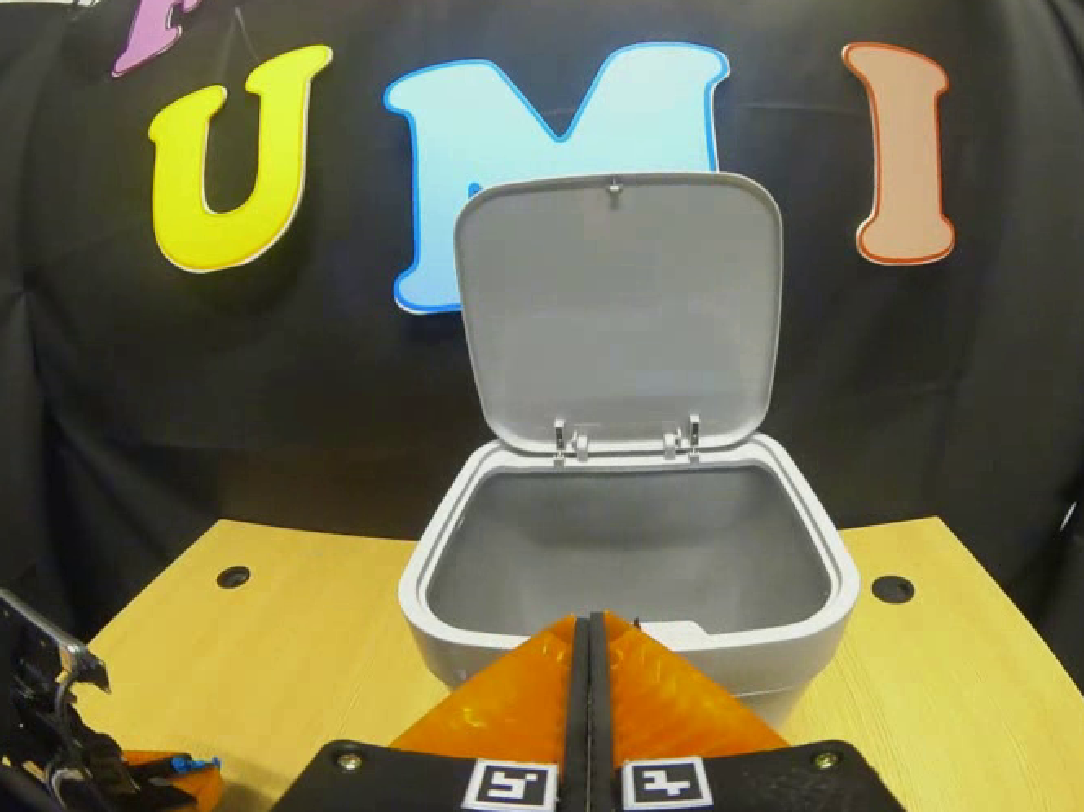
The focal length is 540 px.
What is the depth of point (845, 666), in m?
0.452
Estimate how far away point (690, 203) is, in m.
0.254
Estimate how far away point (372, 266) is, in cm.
51.5
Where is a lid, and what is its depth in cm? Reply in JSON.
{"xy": [616, 263], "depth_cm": 27.7}
